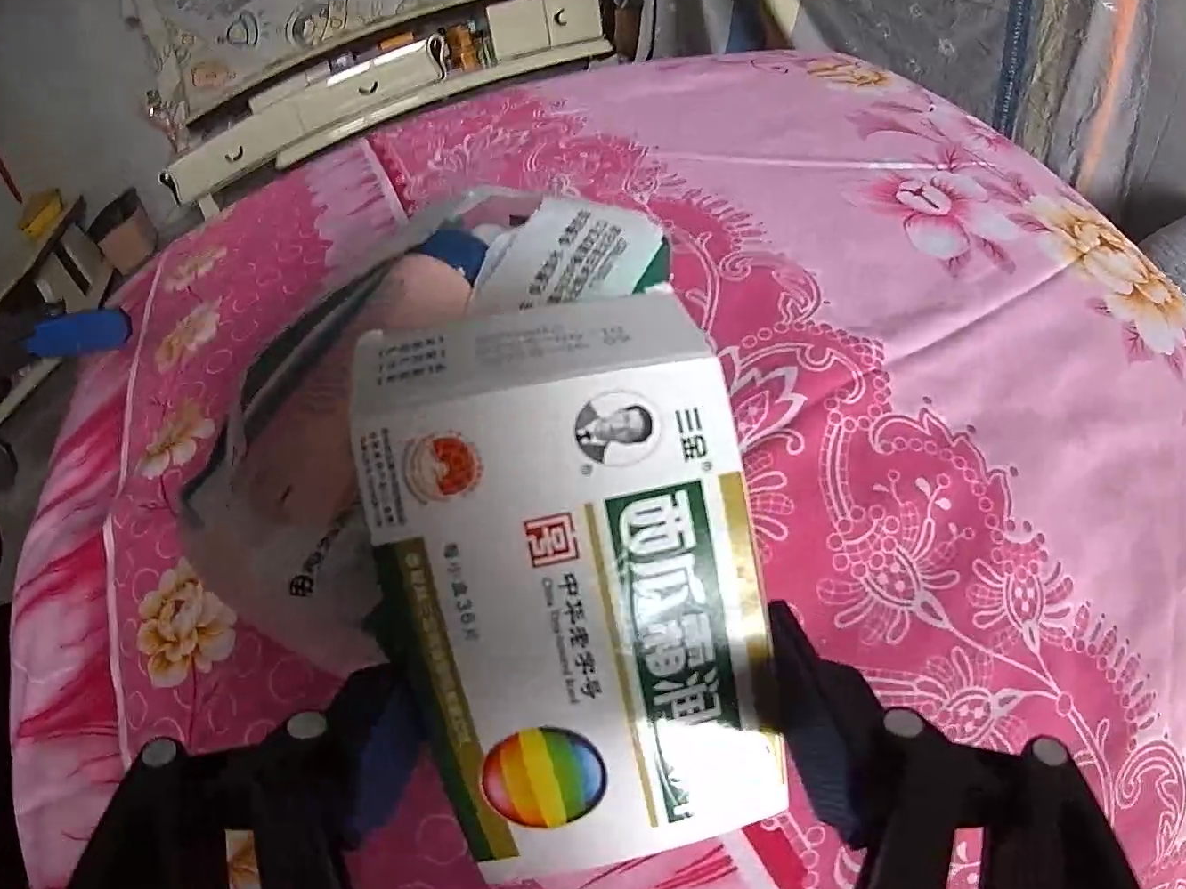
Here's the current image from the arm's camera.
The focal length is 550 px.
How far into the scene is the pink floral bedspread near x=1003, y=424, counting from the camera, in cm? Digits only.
15.3
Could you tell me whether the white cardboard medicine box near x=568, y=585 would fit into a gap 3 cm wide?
No.
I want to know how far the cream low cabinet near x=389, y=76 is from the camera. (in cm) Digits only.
156.8
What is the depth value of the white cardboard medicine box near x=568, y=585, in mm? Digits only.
87
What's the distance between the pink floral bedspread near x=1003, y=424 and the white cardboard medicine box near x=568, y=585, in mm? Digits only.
163
